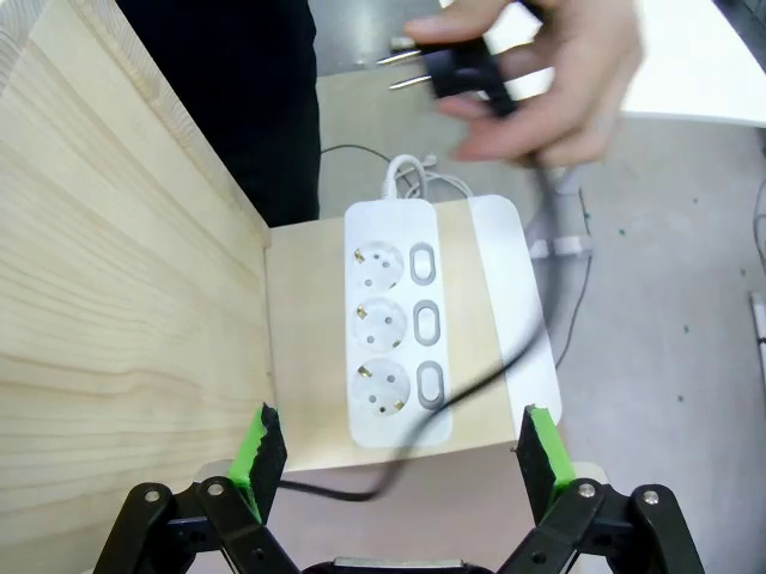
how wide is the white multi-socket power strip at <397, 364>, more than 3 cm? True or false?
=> True.
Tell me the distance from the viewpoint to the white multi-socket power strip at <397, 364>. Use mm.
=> 281 mm.
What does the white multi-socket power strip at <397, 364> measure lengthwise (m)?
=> 0.168 m.
